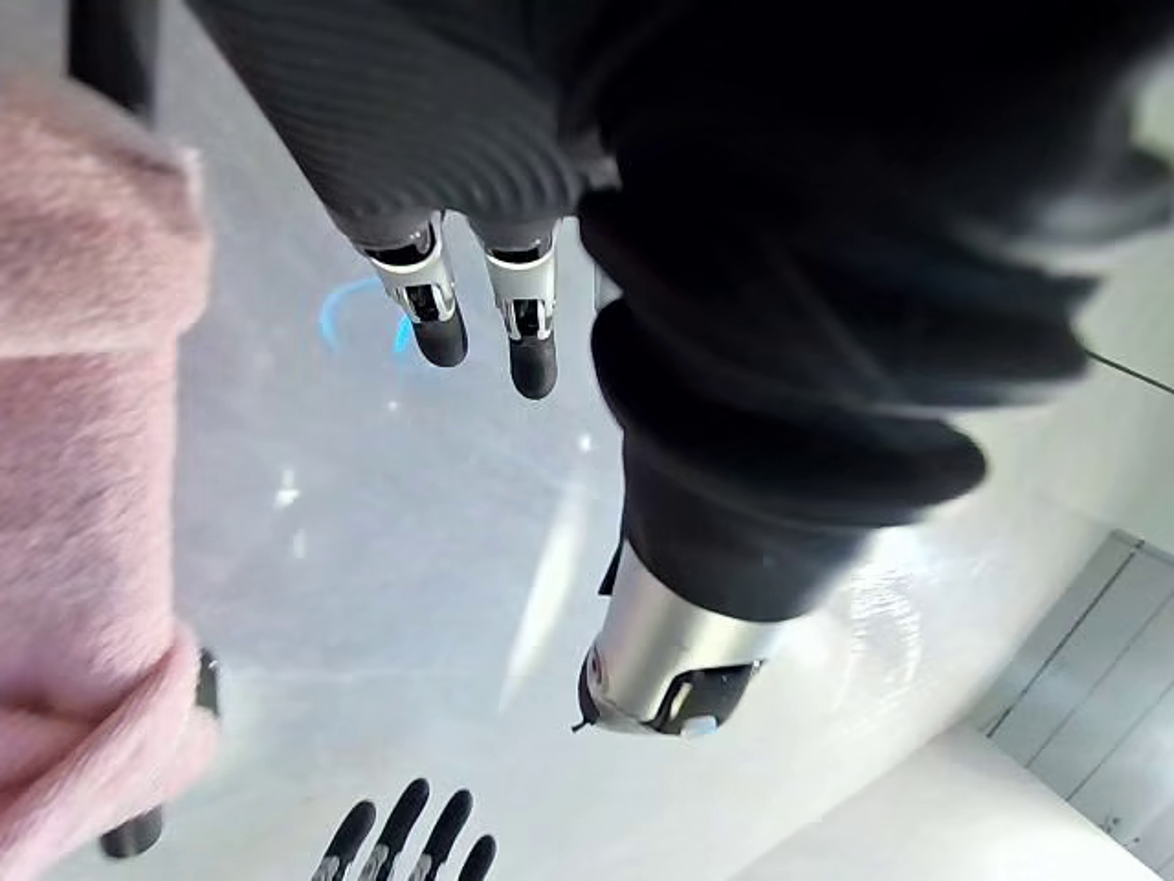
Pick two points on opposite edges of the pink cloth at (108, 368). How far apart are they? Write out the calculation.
Real span ≈ 16.5 cm
Opposite edges: (108, 103), (108, 828)
Apparent span = 828 - 103 = 725 px
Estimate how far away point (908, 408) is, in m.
0.06
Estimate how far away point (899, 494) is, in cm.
6.4
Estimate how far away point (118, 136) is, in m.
0.10
